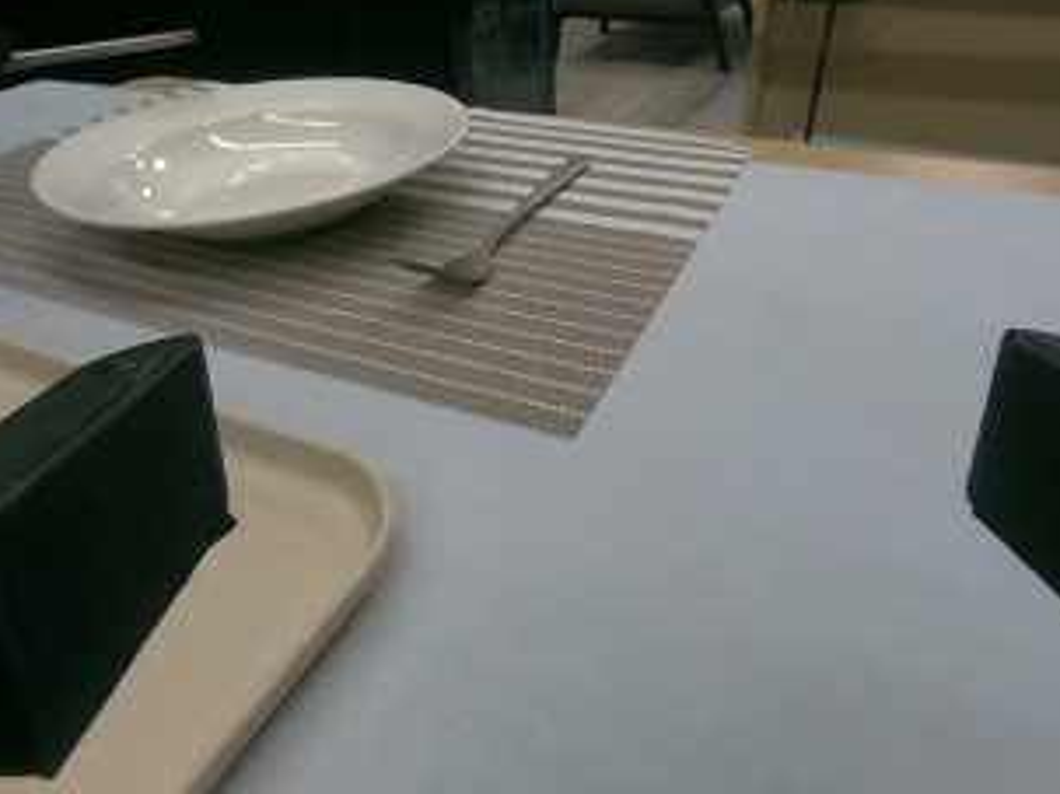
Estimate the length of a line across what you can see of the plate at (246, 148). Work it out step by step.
Actual size ≈ 20.2 cm
Edges: (32, 177), (461, 143)
Apparent size = sqrt((461 - 32)^2 + (177 - 143)^2) = 430 px
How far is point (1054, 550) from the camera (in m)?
0.08
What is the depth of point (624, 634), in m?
0.18
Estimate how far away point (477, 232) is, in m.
0.37
